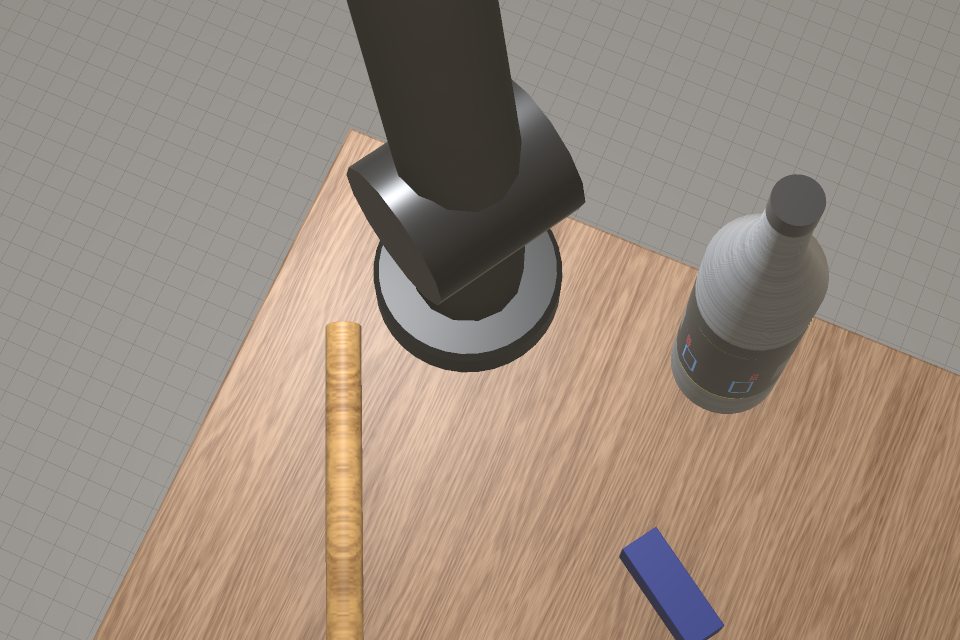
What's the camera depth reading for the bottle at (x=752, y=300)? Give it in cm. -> 102.0
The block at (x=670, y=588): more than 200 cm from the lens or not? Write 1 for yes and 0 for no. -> 0
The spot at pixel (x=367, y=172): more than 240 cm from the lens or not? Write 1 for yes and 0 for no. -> 0
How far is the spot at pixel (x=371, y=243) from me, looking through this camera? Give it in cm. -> 125.4
